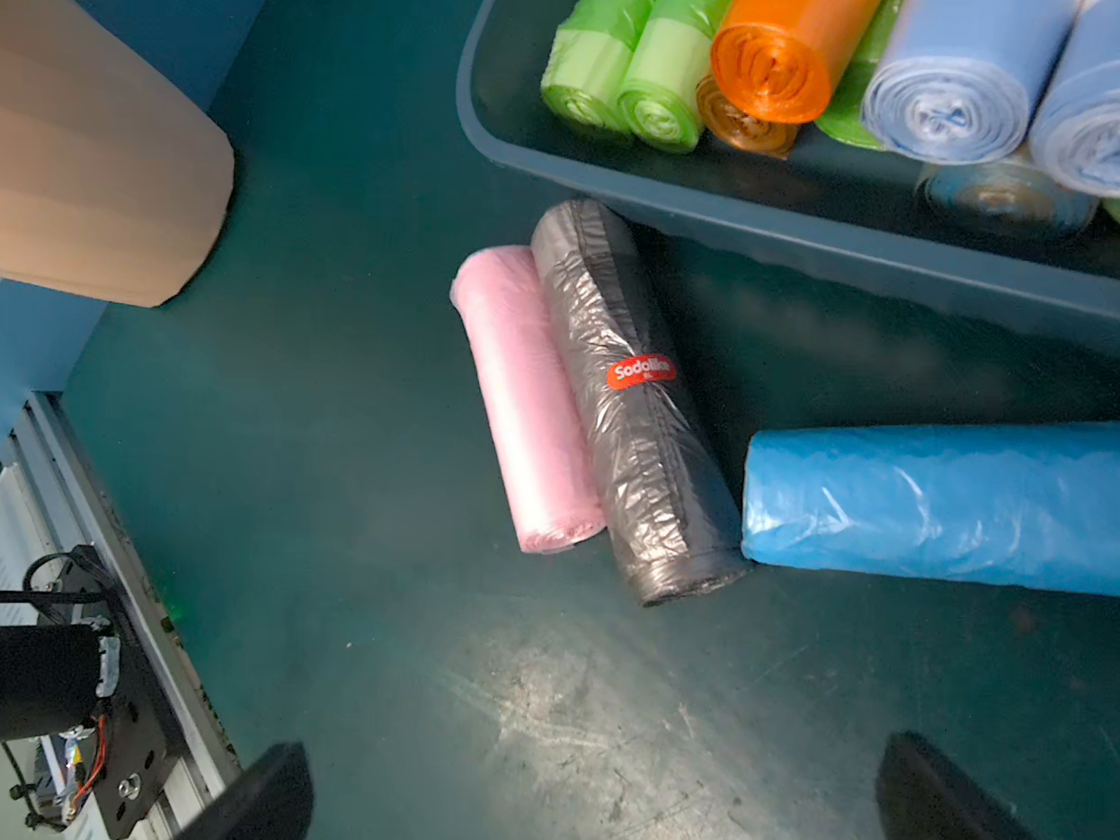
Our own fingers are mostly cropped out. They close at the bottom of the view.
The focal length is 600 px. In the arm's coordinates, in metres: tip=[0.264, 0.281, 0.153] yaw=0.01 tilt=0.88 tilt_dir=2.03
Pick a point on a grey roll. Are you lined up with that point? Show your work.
Grey roll: at (668, 501)
Going straight down, the gripper lands at: (769, 718)
Error right in the image ≈ -0.018 m
Error up in the image ≈ 0.066 m
Image right, in the arm's axes = (cos(yaw), sin(yaw)) = (cos(0.01), sin(0.01)) = (1.000, 0.010)
Image up, in the arm's axes = (-sin(yaw), cos(yaw)) = (-0.010, 1.000)
Move = error right × image right + error up × image up = -0.018 × (1.000, 0.010) + 0.066 × (-0.010, 1.000) = (-0.019, 0.066) m
Goal = tip + move = (0.264, 0.281) + (-0.019, 0.066) = (0.245, 0.347) m
Length of the move = √((-0.019)² + 0.066²) = 0.069 m
Lined up (within 0.02 m)? 0.069 ≥ 0.02, so no
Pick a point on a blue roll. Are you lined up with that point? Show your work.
Blue roll: at (1087, 508)
Going straight down, the gripper lands at: (769, 718)
Error right in the image ≈ 0.092 m
Error up in the image ≈ 0.053 m
Image right, in the arm's axes = (cos(yaw), sin(yaw)) = (cos(0.01), sin(0.01)) = (1.000, 0.010)
Image up, in the arm's axes = (-sin(yaw), cos(yaw)) = (-0.010, 1.000)
Move = error right × image right + error up × image up = 0.092 × (1.000, 0.010) + 0.053 × (-0.010, 1.000) = (0.091, 0.054) m
Goal = tip + move = (0.264, 0.281) + (0.091, 0.054) = (0.355, 0.335) m
Length of the move = √(0.091² + 0.054²) = 0.106 m
Lined up (within 0.02 m)? 0.106 ≥ 0.02, so no
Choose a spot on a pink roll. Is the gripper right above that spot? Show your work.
Pink roll: at (500, 295)
Going straight down, the gripper lands at: (769, 718)
Error right in the image ≈ -0.092 m
Error up in the image ≈ 0.161 m
Image right, in the arm's axes = (cos(yaw), sin(yaw)) = (cos(0.01), sin(0.01)) = (1.000, 0.010)
Image up, in the arm's axes = (-sin(yaw), cos(yaw)) = (-0.010, 1.000)
Move = error right × image right + error up × image up = -0.092 × (1.000, 0.010) + 0.161 × (-0.010, 1.000) = (-0.094, 0.160) m
Goal = tip + move = (0.264, 0.281) + (-0.094, 0.160) = (0.170, 0.441) m
Length of the move = √((-0.094)² + 0.160²) = 0.186 m
Lined up (within 0.02 m)? 0.186 ≥ 0.02, so no
